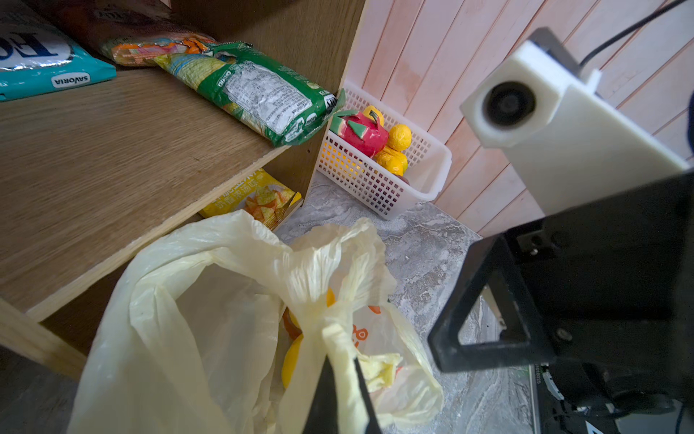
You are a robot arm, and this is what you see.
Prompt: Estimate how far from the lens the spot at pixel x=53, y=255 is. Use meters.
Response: about 0.12 meters

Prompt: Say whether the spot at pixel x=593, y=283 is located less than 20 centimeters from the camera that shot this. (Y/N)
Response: Y

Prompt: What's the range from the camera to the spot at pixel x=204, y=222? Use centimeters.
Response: about 14 centimeters

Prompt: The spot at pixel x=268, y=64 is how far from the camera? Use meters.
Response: about 0.25 meters

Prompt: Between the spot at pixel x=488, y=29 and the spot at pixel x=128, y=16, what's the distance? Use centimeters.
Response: about 55 centimeters

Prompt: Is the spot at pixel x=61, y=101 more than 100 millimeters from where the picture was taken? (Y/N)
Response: Y

